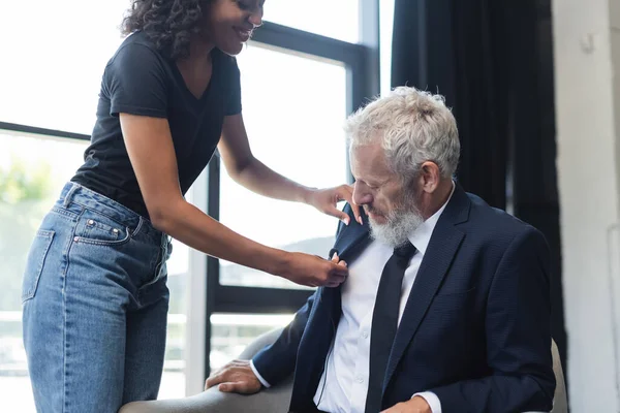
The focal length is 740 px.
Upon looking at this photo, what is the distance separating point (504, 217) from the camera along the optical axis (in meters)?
1.64

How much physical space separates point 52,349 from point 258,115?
178 cm

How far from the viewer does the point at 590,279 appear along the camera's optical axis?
3613mm

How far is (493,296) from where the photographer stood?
1535mm

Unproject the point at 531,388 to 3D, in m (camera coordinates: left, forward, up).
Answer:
(-0.43, 1.45, -0.36)

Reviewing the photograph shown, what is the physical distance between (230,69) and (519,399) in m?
0.95

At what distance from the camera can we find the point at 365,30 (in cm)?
338

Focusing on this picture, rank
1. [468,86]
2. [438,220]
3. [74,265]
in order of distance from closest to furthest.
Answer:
[74,265], [438,220], [468,86]

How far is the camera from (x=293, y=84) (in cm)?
316

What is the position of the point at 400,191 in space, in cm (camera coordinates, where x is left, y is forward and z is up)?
(-21, 173, 3)

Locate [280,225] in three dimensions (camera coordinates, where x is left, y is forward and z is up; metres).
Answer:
(0.12, 3.04, -0.08)

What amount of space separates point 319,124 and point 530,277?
181cm

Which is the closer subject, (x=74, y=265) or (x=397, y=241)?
(x=74, y=265)

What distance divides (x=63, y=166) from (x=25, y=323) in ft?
4.08

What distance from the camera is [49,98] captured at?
99.4 inches

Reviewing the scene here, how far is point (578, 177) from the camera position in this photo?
12.2ft

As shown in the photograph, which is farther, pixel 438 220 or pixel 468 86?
pixel 468 86

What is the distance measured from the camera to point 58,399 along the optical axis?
4.52 feet

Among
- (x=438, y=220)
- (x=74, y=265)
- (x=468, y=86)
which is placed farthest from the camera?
(x=468, y=86)

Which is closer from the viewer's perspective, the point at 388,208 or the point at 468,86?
the point at 388,208

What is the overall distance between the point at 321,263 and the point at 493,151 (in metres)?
1.92

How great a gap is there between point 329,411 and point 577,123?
253 centimetres

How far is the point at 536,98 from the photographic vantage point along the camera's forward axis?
3648mm
